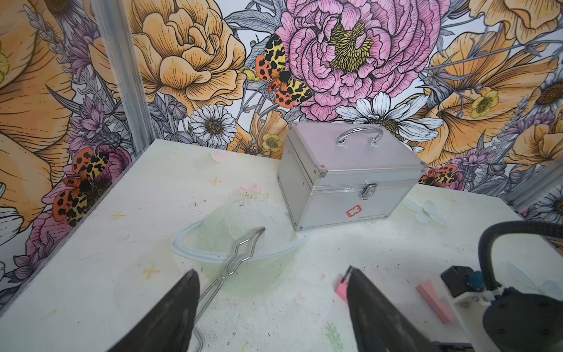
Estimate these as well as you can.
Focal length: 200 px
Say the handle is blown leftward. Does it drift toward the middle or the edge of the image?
The middle
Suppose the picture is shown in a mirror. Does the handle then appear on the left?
Yes
